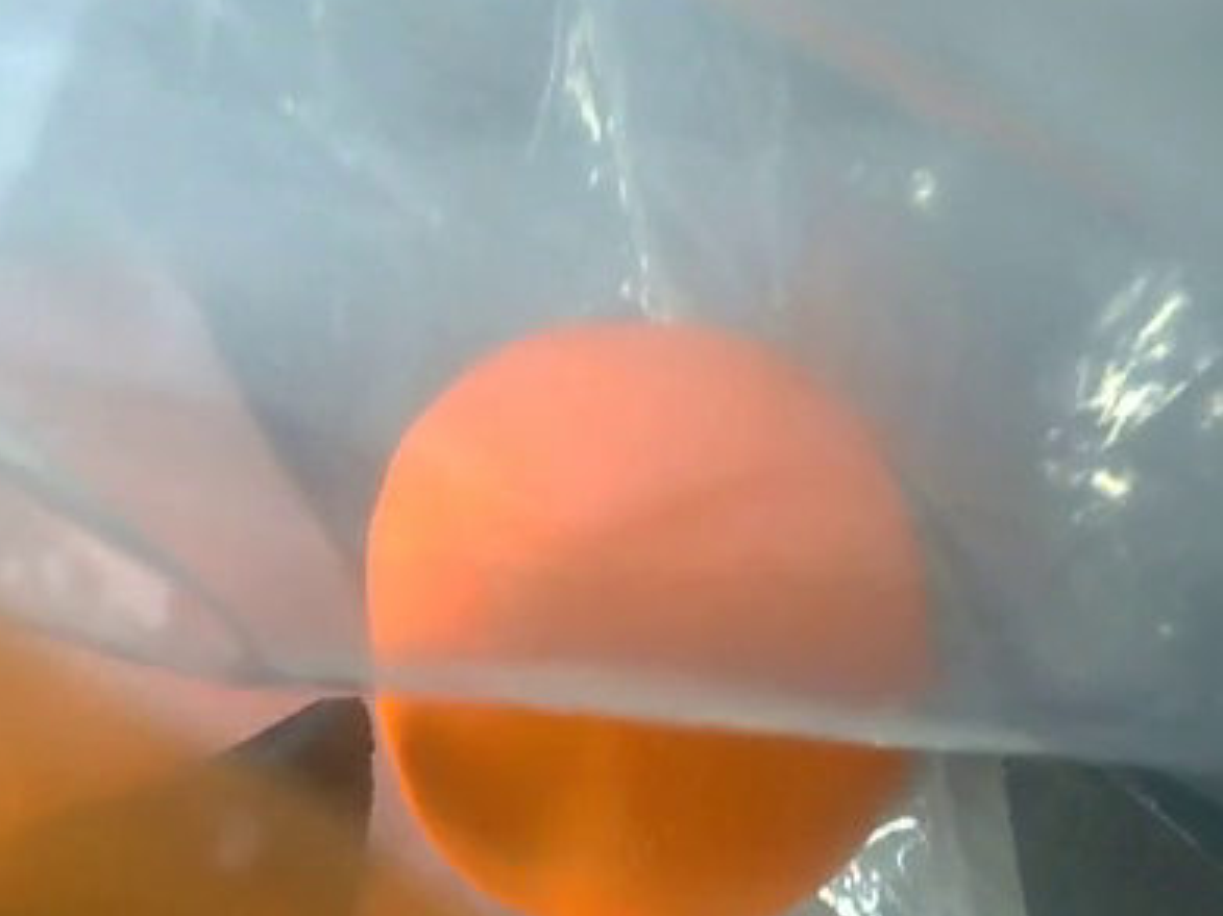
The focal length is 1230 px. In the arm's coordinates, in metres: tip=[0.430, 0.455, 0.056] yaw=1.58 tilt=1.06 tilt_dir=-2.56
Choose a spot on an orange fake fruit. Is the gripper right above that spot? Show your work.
Orange fake fruit: pixel (639, 661)
Going straight down, the gripper lands at: (682, 737)
Offset right in the picture ≈ 0.018 m, after correcting for the viewing angle (in raw pixels, the point is left of the landing spot)
Offset up in the picture ≈ 0.012 m
Picture right, in the arm's axes = (cos(yaw), sin(yaw)) = (cos(1.58), sin(1.58)) = (-0.009, 1.000)
Picture up, in the arm's axes = (-sin(yaw), cos(yaw)) = (-1.000, -0.009)
Move = offset right * picture right + offset up * picture up = 0.018 * (-0.009, 1.000) + 0.012 * (-1.000, -0.009) = (-0.012, 0.018) m
New position = tip + move = (0.430, 0.455) + (-0.012, 0.018) = (0.418, 0.473) m
Distance to move = sqrt((-0.012)^2 + 0.018^2) = 0.022 m
Lined up (within 0.02 m)? 0.022 >= 0.02, so no
